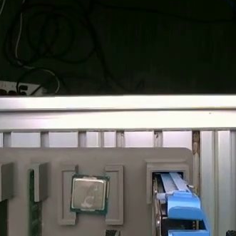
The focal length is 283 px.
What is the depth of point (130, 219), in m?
0.287
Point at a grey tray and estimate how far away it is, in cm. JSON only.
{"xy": [132, 162], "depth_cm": 28.9}
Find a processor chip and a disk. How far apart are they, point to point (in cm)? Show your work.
Processor chip: at (87, 193), depth: about 27.6 cm
Disk: at (180, 230), depth: about 14.0 cm
Difference in the image plane: about 8.0 cm
Depth difference = 27.6 - 14.0 = 13.6 cm
Total distance = sqrt(difference in the image plane^2 + depth difference^2) = sqrt(8.0^2 + 13.6^2) = 15.8 cm
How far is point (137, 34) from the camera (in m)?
1.116
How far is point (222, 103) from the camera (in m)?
0.296
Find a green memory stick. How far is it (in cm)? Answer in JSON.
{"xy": [35, 223], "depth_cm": 27.0}
